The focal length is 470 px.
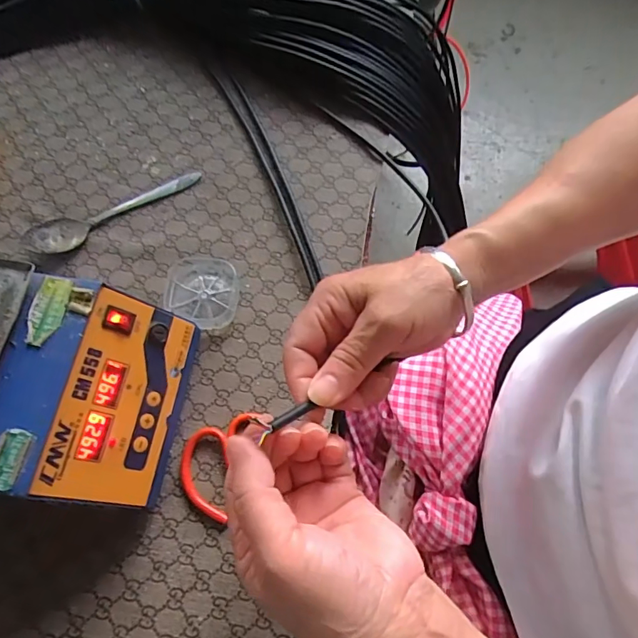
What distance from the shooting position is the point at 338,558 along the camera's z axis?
0.185 metres

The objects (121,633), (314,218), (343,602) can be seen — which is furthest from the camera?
(314,218)

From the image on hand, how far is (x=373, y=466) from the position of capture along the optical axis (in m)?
0.390

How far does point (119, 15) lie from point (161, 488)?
1.417ft

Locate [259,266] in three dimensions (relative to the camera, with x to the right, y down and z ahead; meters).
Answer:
(-0.051, -0.045, 0.400)

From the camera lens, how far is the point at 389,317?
0.762 ft

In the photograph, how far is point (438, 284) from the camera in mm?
243

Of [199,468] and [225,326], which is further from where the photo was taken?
[225,326]

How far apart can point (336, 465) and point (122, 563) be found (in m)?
0.190

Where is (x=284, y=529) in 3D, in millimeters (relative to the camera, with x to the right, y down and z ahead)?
(-14, 84, 188)

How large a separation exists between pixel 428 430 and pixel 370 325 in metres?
0.146

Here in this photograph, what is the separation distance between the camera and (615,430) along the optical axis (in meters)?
0.238

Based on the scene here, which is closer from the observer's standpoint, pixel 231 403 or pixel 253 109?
pixel 231 403

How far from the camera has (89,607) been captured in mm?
316

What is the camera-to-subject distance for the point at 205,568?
32.4 cm

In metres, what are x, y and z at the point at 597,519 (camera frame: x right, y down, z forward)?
(0.147, 0.106, 0.248)

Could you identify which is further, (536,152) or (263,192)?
(536,152)

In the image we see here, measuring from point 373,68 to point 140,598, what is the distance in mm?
462

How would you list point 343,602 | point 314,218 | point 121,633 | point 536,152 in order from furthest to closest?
point 536,152 > point 314,218 > point 121,633 > point 343,602

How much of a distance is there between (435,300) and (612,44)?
988mm

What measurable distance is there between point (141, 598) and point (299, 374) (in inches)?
8.18

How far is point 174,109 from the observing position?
438 millimetres

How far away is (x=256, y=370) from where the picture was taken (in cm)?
37.2
